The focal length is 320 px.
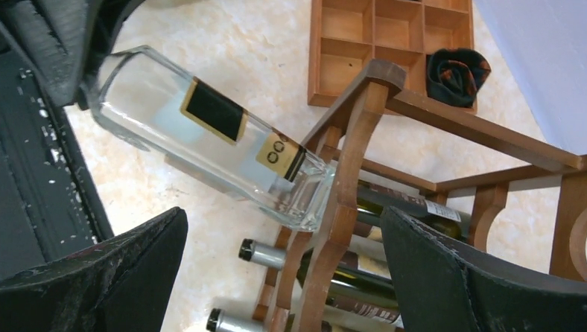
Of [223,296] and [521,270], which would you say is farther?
[223,296]

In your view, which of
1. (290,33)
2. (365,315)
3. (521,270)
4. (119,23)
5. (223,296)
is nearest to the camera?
(521,270)

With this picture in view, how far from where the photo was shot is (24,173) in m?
0.41

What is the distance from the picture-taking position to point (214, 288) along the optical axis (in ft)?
1.43

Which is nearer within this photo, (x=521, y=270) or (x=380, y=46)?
(x=521, y=270)

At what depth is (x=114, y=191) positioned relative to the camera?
1.422 feet

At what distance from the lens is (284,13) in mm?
522

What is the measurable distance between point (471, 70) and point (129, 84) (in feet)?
1.54

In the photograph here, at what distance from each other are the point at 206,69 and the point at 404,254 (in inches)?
17.34

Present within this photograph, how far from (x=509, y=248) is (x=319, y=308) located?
457 millimetres

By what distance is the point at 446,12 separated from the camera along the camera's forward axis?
52.6 cm

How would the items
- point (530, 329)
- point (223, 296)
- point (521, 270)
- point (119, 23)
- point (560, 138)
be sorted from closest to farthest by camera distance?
point (530, 329) < point (521, 270) < point (119, 23) < point (223, 296) < point (560, 138)

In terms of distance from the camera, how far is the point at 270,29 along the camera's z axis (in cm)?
51.2

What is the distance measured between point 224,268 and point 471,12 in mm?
568

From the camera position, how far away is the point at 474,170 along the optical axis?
1.752 ft

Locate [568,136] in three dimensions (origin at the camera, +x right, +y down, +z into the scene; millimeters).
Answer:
(472, -50, 546)

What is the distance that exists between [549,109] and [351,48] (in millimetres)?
371

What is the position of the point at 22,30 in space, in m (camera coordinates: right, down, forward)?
(-0.182, -0.091, 0.215)

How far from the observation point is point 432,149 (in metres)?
0.53

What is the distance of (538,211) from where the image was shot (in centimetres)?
54.5

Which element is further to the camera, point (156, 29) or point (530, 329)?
point (156, 29)

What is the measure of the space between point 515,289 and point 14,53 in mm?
595

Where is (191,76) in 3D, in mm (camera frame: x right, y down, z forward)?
(-79, -69, 249)
